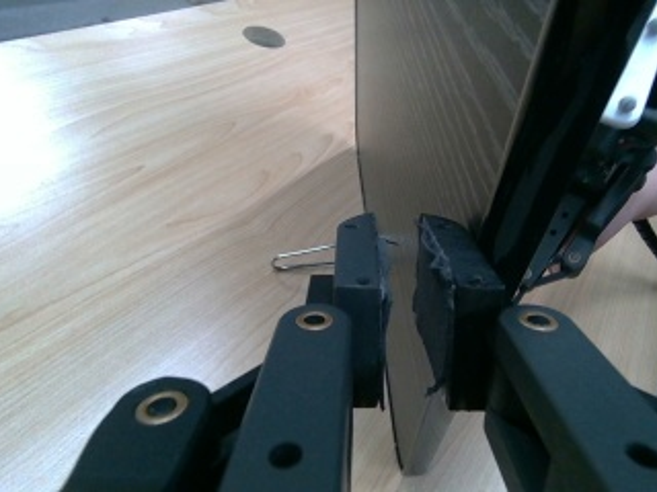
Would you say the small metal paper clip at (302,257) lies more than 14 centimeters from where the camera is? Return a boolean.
true

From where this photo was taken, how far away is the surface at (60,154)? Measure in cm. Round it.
about 33 centimeters

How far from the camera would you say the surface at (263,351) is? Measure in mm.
about 273 millimeters

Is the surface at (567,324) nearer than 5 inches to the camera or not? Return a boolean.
true

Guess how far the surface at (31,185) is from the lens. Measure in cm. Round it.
about 31 centimeters

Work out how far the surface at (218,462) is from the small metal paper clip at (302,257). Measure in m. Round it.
about 0.26 meters

